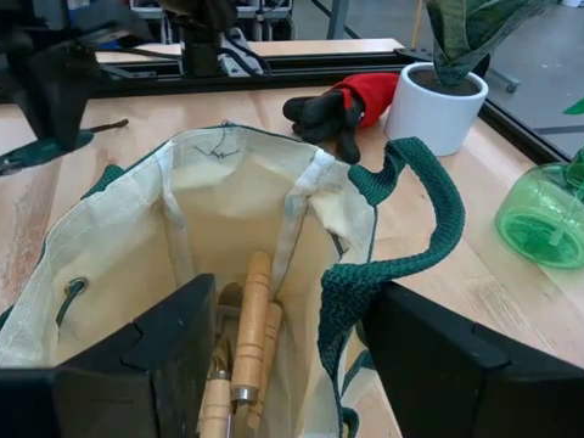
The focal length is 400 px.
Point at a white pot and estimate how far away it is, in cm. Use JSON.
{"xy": [433, 116], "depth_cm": 43.2}
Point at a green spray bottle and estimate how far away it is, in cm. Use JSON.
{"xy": [563, 218], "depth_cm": 32.2}
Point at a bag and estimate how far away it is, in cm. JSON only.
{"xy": [239, 190], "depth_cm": 21.6}
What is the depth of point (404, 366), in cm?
8.2
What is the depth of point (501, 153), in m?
0.47
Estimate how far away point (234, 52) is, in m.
0.56
